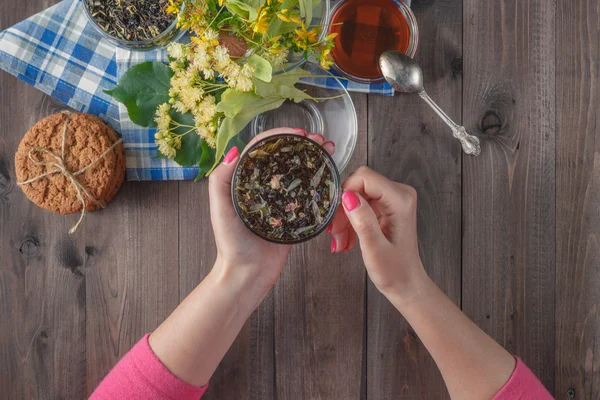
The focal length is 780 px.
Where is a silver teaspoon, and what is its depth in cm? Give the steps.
Position in the image: (414, 84)
Endpoints: (383, 53), (479, 153)
Size in the image = sqrt((479 - 383)^2 + (153 - 53)^2) = 139 px
Physical size ≈ 12.2 cm
Distance from the camera = focal length * physical size / size in the image = 780 * 12.2 / 139 = 68.5 cm
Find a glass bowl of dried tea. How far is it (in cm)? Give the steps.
Position in the image: (286, 189)
Endpoints: (260, 140), (313, 237)
Size in the image = sqrt((313 - 260)^2 + (237 - 140)^2) = 111 px
Physical size ≈ 8.5 cm
Distance from the camera = focal length * physical size / size in the image = 780 * 8.5 / 111 = 59.7 cm
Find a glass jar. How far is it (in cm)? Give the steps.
Position in the image: (242, 198)
Endpoints: (231, 186), (341, 193)
Size in the image = sqrt((341 - 231)^2 + (193 - 186)^2) = 110 px
Physical size ≈ 8.5 cm
Distance from the camera = focal length * physical size / size in the image = 780 * 8.5 / 110 = 60.3 cm
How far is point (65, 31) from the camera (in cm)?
72.5
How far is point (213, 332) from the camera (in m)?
0.673
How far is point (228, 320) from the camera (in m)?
0.680
